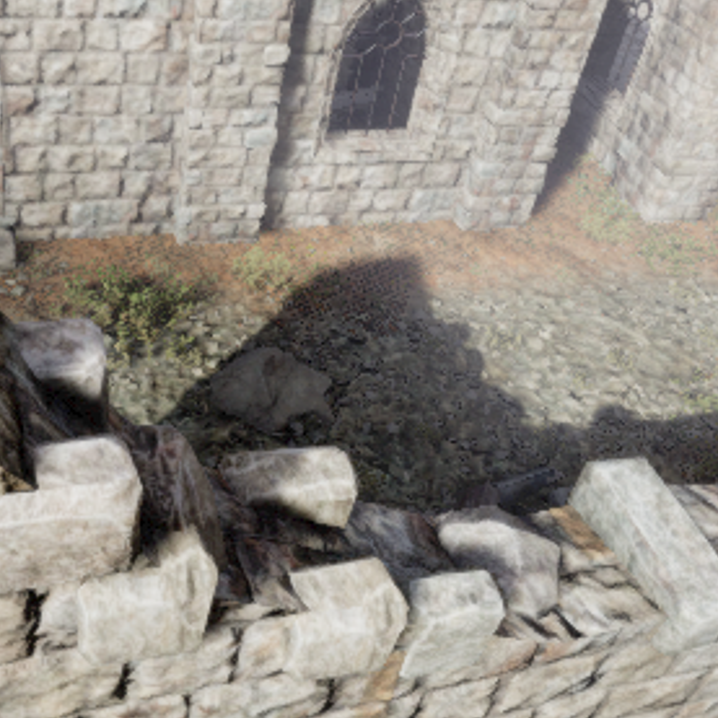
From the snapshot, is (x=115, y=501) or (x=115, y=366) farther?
(x=115, y=366)

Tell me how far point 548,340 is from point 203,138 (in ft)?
18.9

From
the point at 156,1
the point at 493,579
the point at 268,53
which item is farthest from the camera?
the point at 268,53

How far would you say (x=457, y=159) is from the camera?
45.4ft

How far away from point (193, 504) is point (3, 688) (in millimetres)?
851

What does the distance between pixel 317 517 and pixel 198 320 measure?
26.0ft

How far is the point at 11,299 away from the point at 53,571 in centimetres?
938

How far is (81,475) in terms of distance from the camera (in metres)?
2.36

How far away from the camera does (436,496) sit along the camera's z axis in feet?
32.5

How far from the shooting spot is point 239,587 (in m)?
3.12

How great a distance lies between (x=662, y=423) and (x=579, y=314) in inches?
88.0

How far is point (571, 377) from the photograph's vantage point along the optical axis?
12.0 m

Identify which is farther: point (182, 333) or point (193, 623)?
point (182, 333)

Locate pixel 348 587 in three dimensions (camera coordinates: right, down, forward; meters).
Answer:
(-0.06, 0.81, 3.35)

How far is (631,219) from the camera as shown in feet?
52.1

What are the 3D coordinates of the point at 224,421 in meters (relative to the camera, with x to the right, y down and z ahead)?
(-1.64, 0.68, 10.08)

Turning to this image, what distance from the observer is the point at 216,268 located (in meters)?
12.4

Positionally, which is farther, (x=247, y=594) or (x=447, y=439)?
(x=447, y=439)

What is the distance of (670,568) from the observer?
4310mm

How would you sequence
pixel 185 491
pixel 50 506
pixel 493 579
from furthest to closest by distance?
pixel 493 579 → pixel 185 491 → pixel 50 506

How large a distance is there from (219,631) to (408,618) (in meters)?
0.83

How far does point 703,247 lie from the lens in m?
15.5

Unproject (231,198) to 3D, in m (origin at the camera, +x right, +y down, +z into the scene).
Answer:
(-1.97, -2.48, 12.36)
